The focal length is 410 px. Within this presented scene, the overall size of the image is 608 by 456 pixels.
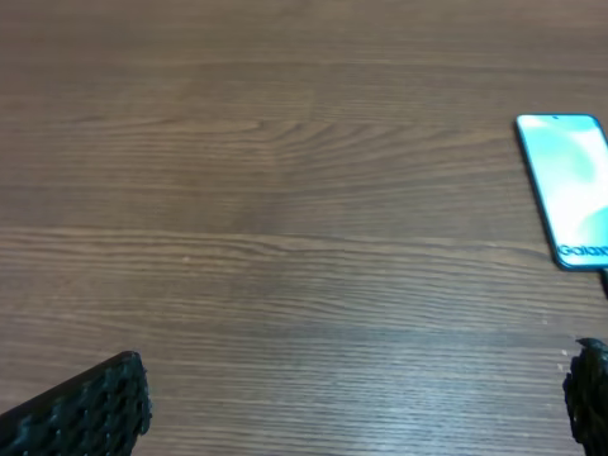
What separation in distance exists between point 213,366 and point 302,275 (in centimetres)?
8.5

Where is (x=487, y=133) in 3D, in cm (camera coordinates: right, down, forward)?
(16.8, -8.7, 36.2)

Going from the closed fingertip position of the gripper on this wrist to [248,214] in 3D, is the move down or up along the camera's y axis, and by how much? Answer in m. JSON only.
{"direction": "up", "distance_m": 0.044}

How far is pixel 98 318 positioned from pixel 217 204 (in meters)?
0.12

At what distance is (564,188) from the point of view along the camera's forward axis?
315 mm

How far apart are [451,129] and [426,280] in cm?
15.7

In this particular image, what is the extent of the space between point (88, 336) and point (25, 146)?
8.02 inches

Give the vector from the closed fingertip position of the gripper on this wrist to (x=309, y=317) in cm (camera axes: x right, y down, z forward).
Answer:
(-0.4, 2.7, 19.0)

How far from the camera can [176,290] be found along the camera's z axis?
30.4cm

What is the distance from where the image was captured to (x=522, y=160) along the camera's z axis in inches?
13.50

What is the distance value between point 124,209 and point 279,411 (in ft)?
0.66

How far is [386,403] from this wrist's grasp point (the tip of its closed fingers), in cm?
17.8

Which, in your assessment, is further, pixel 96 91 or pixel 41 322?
pixel 96 91

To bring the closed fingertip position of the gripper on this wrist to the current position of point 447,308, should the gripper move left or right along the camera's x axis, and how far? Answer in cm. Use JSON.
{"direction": "right", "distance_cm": 9.2}

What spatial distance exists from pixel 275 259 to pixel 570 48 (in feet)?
1.30

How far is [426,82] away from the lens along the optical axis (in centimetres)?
40.4

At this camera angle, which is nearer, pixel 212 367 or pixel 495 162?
pixel 212 367

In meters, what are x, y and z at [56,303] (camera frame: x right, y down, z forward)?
(-0.172, 0.053, 0.306)

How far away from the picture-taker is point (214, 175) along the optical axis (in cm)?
35.8

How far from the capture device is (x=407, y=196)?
1.086 feet

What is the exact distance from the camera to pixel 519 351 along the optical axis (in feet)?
0.85

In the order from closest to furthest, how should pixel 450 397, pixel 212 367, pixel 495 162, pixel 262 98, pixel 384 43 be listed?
pixel 450 397
pixel 212 367
pixel 495 162
pixel 262 98
pixel 384 43

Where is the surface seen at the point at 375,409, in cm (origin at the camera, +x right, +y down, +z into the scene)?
(4.4, 11.2, 25.0)

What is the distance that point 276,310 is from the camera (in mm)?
289

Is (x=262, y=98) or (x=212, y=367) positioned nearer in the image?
(x=212, y=367)

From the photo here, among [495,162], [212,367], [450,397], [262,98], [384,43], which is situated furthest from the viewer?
[384,43]

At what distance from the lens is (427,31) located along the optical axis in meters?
0.45
